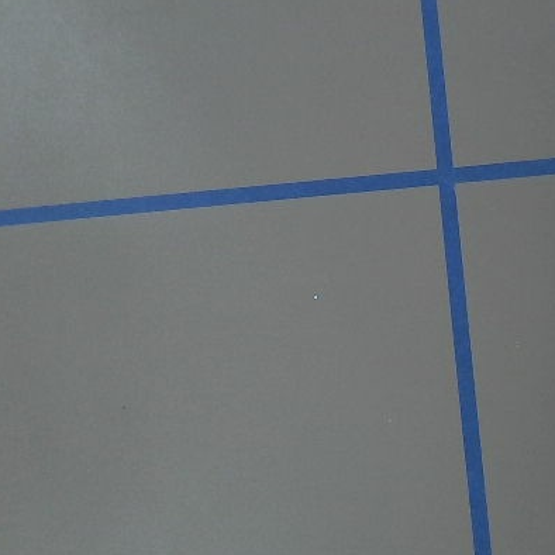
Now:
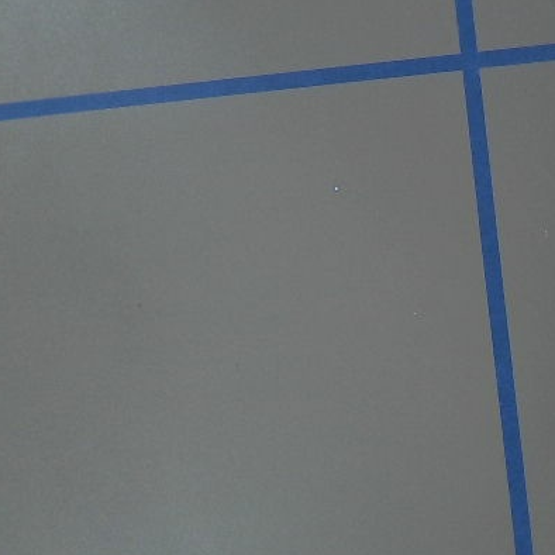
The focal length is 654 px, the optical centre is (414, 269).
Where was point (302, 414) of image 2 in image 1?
[278, 517]
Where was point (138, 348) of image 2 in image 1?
[121, 449]
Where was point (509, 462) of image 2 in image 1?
out of view
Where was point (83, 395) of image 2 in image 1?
[67, 494]
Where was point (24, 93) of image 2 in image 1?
[19, 201]
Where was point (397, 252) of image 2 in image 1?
[373, 360]
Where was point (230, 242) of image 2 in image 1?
[212, 348]
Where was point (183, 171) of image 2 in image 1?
[169, 278]
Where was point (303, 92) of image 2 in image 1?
[286, 203]
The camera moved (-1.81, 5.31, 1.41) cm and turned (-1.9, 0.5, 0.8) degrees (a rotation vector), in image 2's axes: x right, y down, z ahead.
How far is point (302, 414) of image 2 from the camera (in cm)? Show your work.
In image 1: (278, 517)
Lens distortion: small
Without the rotation = (278, 517) rotated by (1.9, -0.5, -0.8) degrees = (277, 495)
Parallax in y = 495 - 414 = 81 px
Pixels from centre = 495 - 269 = 226 px
Depth = (focal length × move down - pixels from centre × move ahead) / parallax = (654 × 5.31 - 226 × 1.41) / 81 = (3472.74 - 318.66) / 81 = 3154.08 / 81 = 38.9 cm
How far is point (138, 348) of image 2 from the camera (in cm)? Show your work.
In image 1: (121, 449)
Lens distortion: small
Without the rotation = (121, 449) rotated by (1.9, -0.5, -0.8) degrees = (119, 431)
Parallax in y = 431 - 348 = 83 px
Pixels from centre = 431 - 269 = 162 px
Depth = (focal length × move down - pixels from centre × move ahead) / parallax = (654 × 5.31 - 162 × 1.41) / 83 = (3472.74 - 228.42) / 83 = 3244.32 / 83 = 39.1 cm
